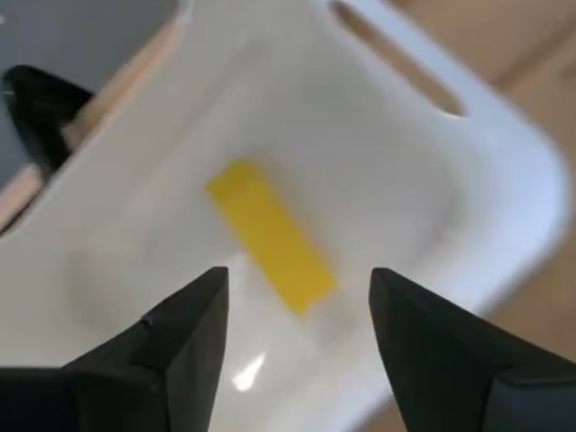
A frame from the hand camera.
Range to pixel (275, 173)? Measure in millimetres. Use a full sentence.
Pixel (275, 173) lies at roughly 204 millimeters from the camera.

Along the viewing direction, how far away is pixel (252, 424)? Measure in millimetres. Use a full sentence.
In this image, the depth of pixel (252, 424) is roughly 205 millimeters.

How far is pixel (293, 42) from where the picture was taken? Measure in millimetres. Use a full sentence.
Pixel (293, 42) appears at a camera distance of 191 millimeters.

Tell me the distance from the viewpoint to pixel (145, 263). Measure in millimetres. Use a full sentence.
Pixel (145, 263) appears at a camera distance of 213 millimeters.

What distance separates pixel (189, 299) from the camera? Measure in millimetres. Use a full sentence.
The distance from the camera to pixel (189, 299) is 82 millimeters.

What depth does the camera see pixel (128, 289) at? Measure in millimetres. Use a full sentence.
Measured from the camera, pixel (128, 289) is 213 millimeters away.

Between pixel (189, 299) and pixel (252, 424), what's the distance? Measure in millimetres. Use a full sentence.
Measured point to point, pixel (189, 299) and pixel (252, 424) are 151 millimeters apart.

